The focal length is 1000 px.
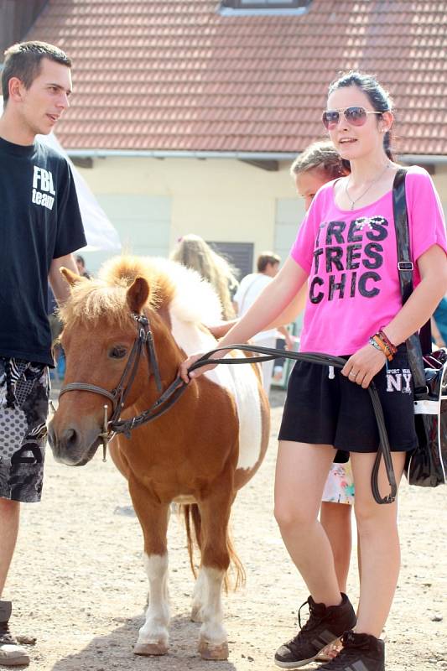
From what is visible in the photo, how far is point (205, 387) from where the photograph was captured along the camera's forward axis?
167 inches

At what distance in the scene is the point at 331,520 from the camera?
4.22 meters

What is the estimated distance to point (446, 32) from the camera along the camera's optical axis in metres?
16.6

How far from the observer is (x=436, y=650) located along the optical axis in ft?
13.8

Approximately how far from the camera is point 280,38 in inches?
681

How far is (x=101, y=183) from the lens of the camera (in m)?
17.2

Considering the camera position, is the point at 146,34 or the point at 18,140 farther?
the point at 146,34

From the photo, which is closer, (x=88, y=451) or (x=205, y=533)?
(x=88, y=451)

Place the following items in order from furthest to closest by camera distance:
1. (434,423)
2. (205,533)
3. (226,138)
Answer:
(226,138), (205,533), (434,423)

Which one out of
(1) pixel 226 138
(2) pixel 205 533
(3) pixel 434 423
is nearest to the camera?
(3) pixel 434 423

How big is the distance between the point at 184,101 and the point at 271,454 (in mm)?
8836

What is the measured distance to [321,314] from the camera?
3.48 metres

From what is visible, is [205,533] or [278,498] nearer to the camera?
[278,498]

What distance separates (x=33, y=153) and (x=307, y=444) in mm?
1624

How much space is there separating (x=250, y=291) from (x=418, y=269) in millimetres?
6028

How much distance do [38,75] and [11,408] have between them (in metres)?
1.31

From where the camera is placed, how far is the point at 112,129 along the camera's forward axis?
55.3 feet

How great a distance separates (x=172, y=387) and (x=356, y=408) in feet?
2.88

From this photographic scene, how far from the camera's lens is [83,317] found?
12.0 ft

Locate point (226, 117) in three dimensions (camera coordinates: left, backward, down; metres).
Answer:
(-0.04, -16.62, -3.61)

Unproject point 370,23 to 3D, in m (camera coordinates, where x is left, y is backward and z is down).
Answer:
(-2.50, -17.09, -5.32)

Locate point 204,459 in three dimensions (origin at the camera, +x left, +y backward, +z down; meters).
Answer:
(0.08, -4.12, 0.51)

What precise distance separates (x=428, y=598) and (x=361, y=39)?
13.6 meters
